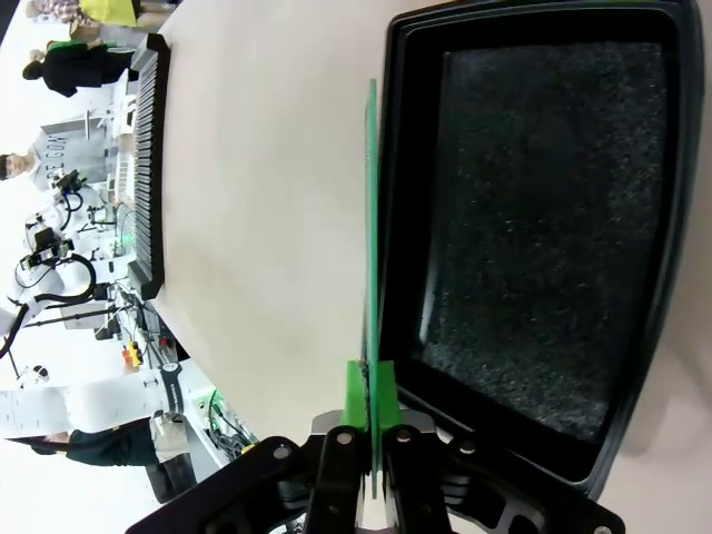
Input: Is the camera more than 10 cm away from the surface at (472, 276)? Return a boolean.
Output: true
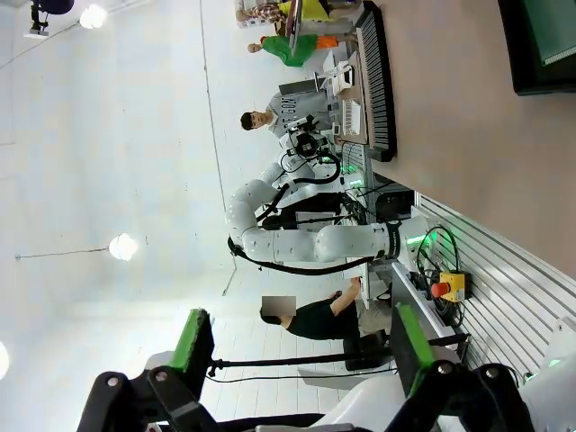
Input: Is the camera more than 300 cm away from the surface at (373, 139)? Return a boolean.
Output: false
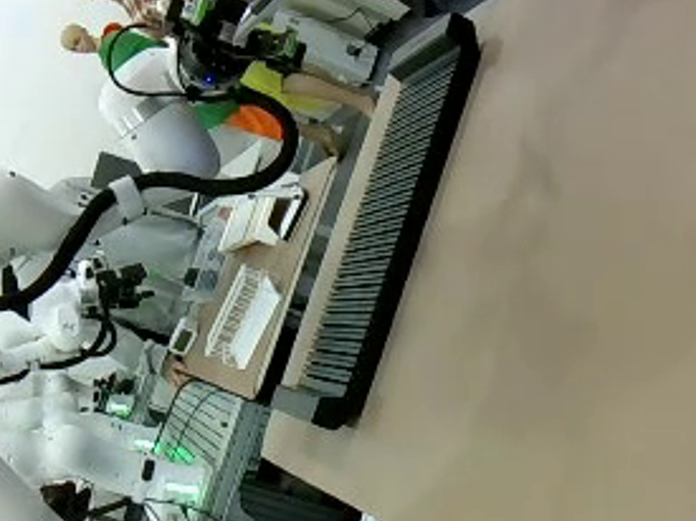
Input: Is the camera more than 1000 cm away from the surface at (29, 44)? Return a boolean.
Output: false
